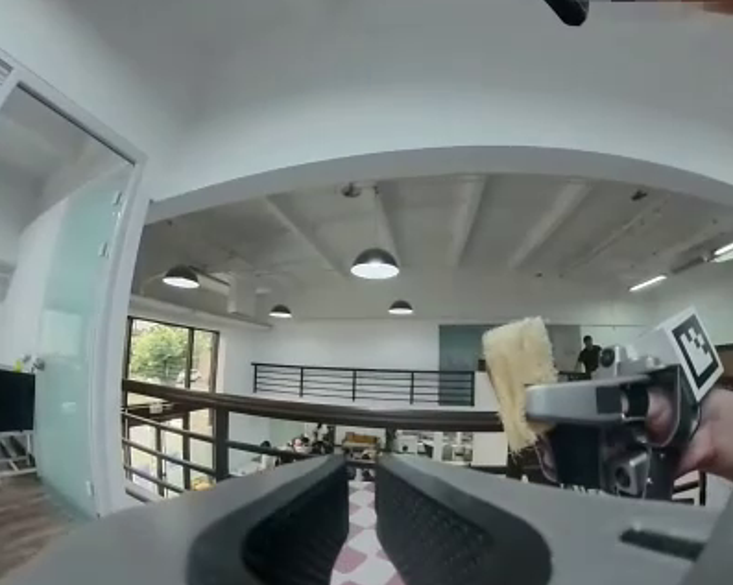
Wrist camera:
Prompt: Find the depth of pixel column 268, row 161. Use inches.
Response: Maybe 53.2in.

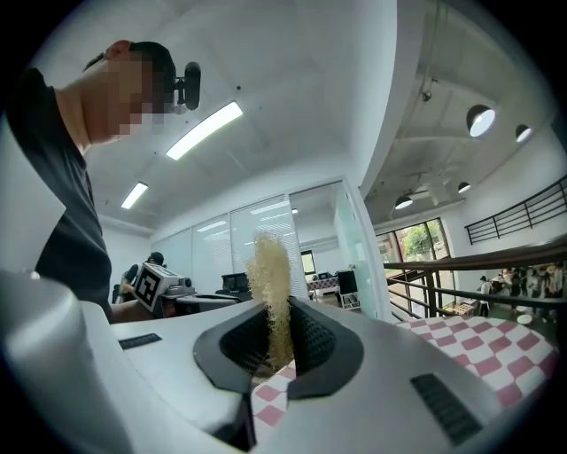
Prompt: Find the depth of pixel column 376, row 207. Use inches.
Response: Maybe 142.8in.

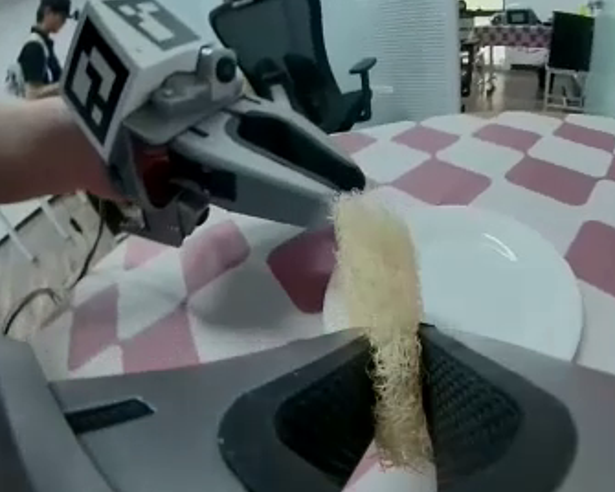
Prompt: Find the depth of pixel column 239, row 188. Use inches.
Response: Maybe 6.1in.

